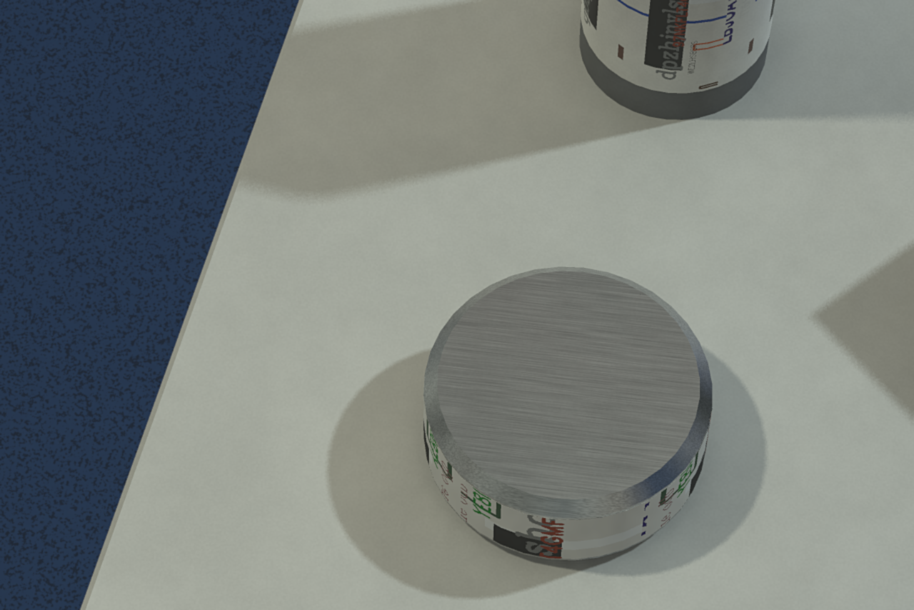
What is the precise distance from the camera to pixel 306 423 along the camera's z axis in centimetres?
92.5

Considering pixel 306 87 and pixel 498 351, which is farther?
pixel 306 87

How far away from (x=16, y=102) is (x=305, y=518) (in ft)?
3.810

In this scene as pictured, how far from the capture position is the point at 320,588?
2.941 feet

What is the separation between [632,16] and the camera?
94.4 cm

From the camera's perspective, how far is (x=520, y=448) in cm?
88.1

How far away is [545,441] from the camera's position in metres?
0.882

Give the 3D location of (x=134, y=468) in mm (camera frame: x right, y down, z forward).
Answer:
(-97, 49, 918)

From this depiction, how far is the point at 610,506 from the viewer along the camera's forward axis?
874mm

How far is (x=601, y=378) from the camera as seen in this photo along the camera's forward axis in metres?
0.893

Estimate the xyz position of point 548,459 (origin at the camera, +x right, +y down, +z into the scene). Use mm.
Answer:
(26, 45, 879)

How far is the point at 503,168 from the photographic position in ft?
3.194

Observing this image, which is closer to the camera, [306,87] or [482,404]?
[482,404]

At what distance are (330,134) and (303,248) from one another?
0.044 meters

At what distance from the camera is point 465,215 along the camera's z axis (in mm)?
964

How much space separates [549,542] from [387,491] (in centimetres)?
5.6

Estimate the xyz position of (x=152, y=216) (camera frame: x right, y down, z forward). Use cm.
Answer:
(-19.8, -5.8, 197.9)

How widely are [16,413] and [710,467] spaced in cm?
104.6

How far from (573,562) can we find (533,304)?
7.7 cm

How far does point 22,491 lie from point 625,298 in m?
1.024
